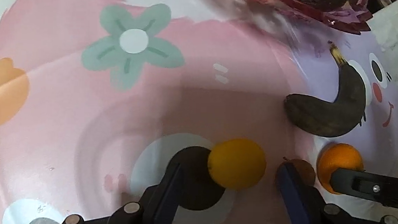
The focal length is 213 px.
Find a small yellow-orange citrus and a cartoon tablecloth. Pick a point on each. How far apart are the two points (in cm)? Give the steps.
Small yellow-orange citrus: pixel (236, 164), depth ≈ 11.5 cm
Cartoon tablecloth: pixel (69, 25), depth ≈ 11.2 cm
Difference in the image plane ≈ 15.2 cm
Depth difference = 11.5 − 11.2 = 0.3 cm
Distance = √(difference in the image plane² + depth difference²) = √(15.2² + 0.3²) = 15.2 cm
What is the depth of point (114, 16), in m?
0.13
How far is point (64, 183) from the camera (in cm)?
9.2
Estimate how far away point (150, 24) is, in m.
0.14
